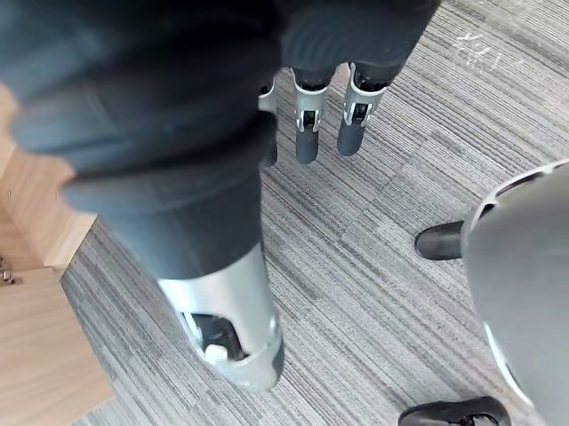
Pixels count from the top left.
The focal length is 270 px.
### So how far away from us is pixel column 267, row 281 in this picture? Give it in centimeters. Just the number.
6.7

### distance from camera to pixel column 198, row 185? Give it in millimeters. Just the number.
42

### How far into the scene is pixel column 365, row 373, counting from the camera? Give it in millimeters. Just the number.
551

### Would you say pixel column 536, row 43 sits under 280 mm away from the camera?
nope

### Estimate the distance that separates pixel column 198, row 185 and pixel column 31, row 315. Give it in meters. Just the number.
0.933

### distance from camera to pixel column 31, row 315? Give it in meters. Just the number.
0.693

